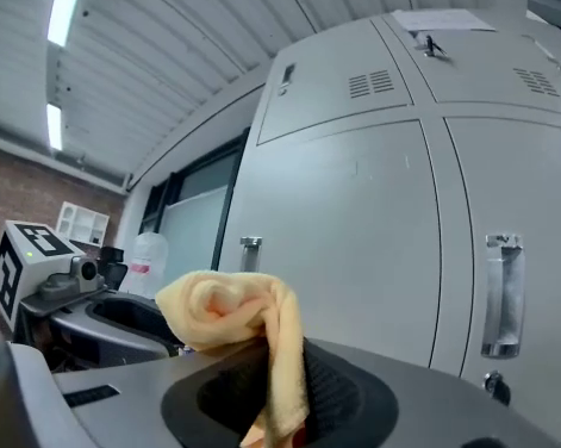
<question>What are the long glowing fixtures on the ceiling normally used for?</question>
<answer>Lighting the room</answer>
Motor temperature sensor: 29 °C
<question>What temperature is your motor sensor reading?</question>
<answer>My motor temperature sensor reads 29 °C.</answer>
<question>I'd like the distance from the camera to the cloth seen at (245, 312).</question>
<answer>Approx. 80mm</answer>
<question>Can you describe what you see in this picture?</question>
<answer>A pale yellow cloth hangs over a dark, textured recess in a grey surface, with grey metal lockers behind it and a room with ceiling lights and a brick wall to the left.</answer>
